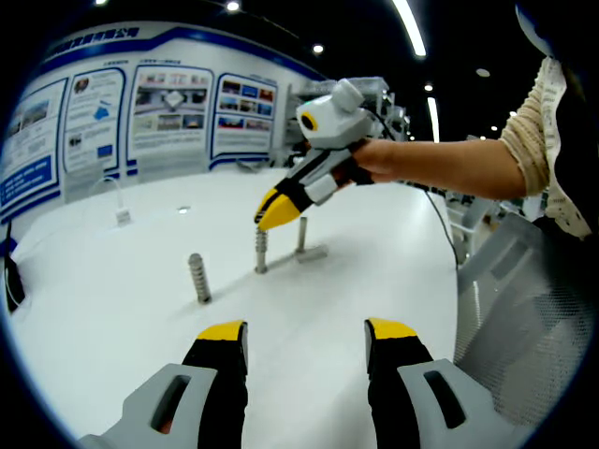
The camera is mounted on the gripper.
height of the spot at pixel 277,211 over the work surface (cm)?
8.9
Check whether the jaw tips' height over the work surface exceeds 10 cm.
No.
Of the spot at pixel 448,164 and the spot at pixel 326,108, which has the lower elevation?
spot at pixel 448,164
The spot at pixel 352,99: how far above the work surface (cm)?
22.2
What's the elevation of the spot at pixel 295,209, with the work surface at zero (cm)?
9.2
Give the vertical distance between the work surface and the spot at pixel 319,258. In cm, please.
0.0
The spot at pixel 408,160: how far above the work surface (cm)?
16.7
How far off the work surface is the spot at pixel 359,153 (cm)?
16.2
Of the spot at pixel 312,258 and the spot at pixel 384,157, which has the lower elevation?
spot at pixel 312,258
